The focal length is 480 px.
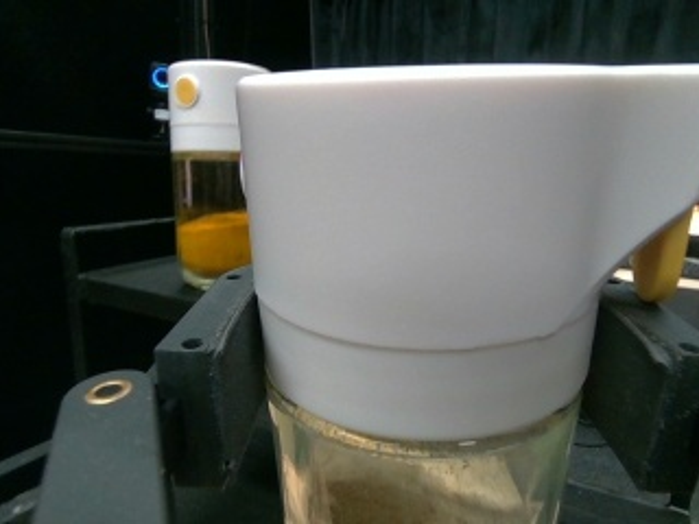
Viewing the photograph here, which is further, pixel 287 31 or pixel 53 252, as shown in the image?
pixel 287 31

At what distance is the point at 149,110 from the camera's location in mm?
1227

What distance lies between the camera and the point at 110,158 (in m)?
1.132

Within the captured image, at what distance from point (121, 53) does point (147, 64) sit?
7.2cm

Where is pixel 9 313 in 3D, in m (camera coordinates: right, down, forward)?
(-0.672, 0.102, 0.974)

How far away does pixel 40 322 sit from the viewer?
3.371 feet

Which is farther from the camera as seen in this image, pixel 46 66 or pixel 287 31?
pixel 287 31

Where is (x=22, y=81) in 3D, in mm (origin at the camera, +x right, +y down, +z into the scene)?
(-645, -357, 970)

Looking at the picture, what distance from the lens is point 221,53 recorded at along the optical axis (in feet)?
4.183

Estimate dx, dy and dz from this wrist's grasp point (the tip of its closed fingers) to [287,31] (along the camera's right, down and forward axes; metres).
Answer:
(-0.185, -0.645, 1.210)

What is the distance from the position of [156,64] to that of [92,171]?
1.103 feet

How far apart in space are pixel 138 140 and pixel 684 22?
234.3 centimetres

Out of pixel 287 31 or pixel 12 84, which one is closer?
pixel 12 84

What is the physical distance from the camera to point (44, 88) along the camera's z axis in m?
1.005

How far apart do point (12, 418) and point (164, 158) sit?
0.677 m

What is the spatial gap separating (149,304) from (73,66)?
104.0 centimetres

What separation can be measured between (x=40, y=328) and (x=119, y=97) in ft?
1.826

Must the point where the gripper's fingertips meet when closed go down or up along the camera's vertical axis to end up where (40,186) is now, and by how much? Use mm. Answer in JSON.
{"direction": "up", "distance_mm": 162}

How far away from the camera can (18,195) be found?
0.971m

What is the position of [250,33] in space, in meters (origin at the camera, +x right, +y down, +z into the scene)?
(-0.266, -0.615, 1.290)

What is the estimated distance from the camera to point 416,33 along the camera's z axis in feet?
7.942

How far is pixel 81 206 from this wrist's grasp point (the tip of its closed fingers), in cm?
115.3

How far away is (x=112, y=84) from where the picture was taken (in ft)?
3.728

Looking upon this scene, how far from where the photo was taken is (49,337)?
1045 mm
